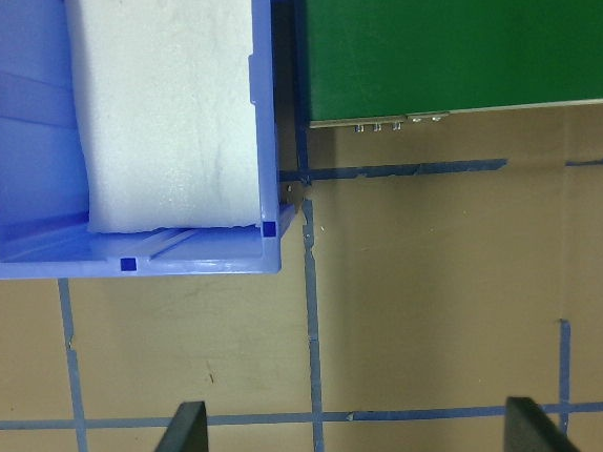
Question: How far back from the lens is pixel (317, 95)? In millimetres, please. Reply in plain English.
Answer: Pixel (317, 95) appears at a camera distance of 369 mm.

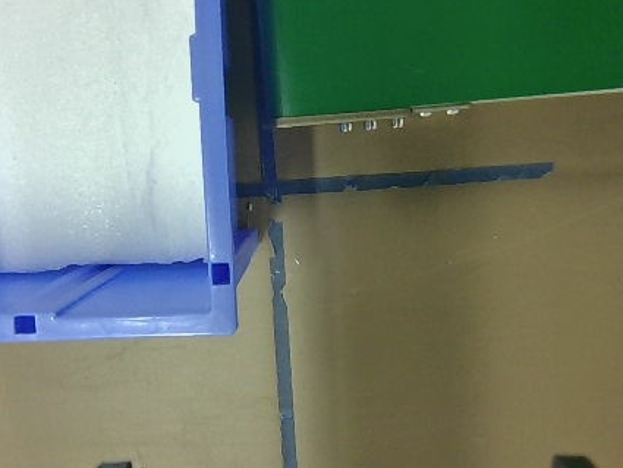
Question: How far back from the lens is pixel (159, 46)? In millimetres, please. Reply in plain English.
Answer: Pixel (159, 46) appears at a camera distance of 407 mm.

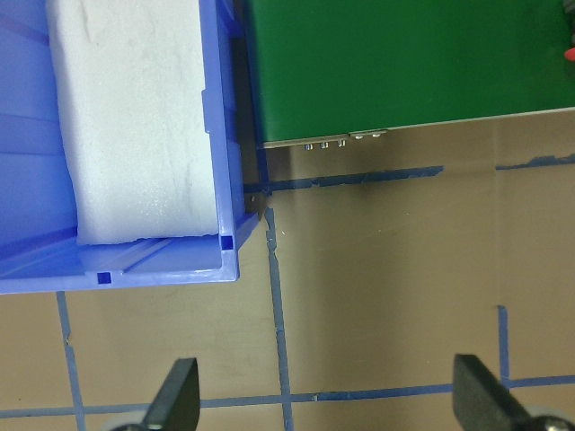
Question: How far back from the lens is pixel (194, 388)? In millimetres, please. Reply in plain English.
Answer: Pixel (194, 388) appears at a camera distance of 141 mm.

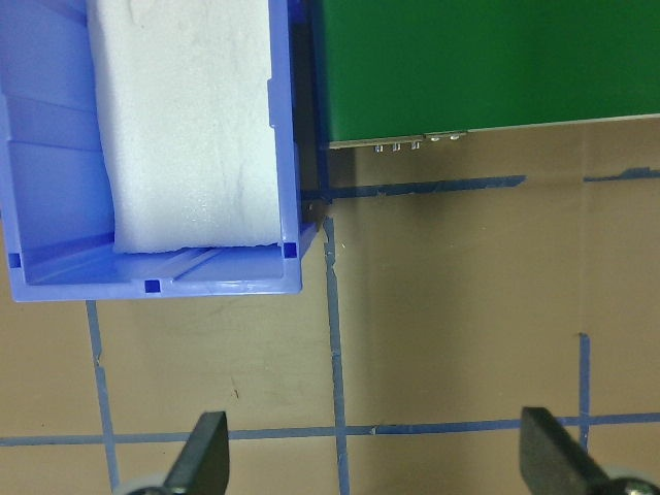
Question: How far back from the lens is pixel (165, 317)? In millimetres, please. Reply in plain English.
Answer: Pixel (165, 317) appears at a camera distance of 473 mm.

